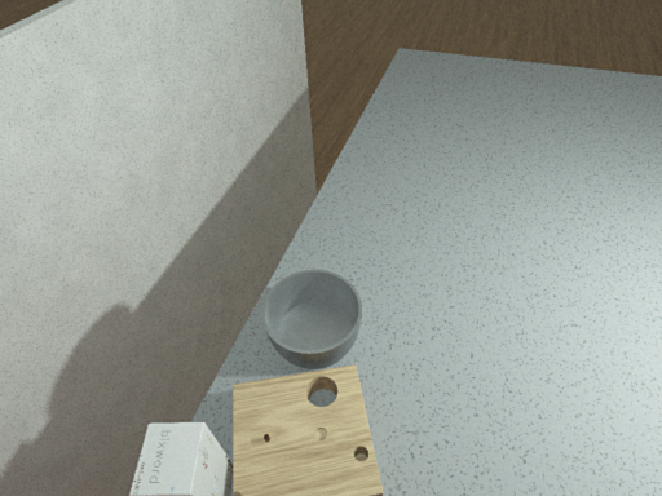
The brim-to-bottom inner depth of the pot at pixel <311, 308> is 5.8 cm.
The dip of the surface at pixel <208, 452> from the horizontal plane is 90°.
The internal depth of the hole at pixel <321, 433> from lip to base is 0.5 cm.
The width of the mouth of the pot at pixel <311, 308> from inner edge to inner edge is 12.4 cm.
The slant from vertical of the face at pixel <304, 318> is 90°.
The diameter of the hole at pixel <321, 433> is 1.4 cm.
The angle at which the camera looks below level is 48°.
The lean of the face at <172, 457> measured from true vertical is 90°.
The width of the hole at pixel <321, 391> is 3.8 cm.
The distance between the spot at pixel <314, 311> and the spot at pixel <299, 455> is 21.0 cm.
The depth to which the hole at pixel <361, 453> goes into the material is 2.6 cm.
